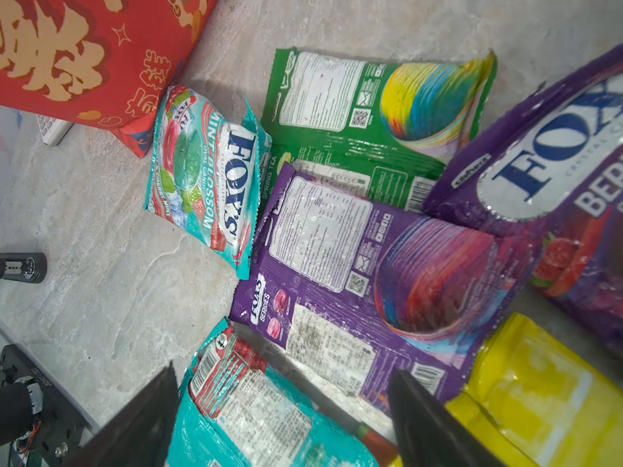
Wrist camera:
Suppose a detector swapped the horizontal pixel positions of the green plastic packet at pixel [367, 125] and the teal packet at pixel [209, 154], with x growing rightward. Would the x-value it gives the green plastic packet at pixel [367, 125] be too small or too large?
too small

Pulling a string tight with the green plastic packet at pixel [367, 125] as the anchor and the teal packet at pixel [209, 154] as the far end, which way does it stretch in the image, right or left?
left

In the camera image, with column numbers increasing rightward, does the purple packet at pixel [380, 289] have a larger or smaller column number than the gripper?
larger

